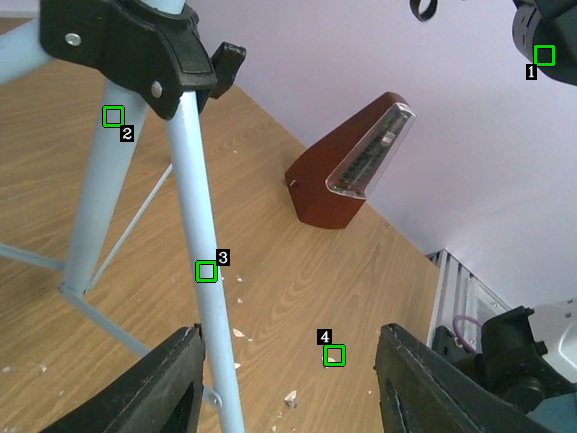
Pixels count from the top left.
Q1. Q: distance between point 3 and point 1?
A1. Best guess: 230 mm.

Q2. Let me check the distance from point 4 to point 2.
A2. Just about 342 mm.

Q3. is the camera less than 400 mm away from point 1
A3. Yep

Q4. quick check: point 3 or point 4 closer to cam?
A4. The nearer one is point 3.

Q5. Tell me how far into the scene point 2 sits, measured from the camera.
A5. Maybe 152 mm.

